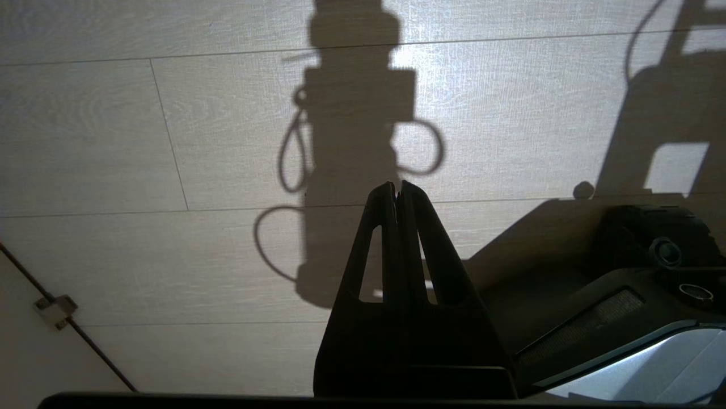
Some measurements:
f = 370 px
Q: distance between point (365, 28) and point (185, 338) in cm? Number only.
54
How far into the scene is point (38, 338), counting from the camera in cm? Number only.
55
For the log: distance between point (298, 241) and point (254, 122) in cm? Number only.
17
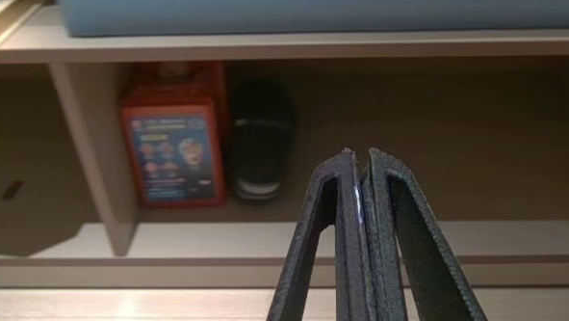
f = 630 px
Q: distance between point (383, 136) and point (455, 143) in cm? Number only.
13
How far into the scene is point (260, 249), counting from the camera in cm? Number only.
94
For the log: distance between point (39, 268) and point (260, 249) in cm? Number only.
34
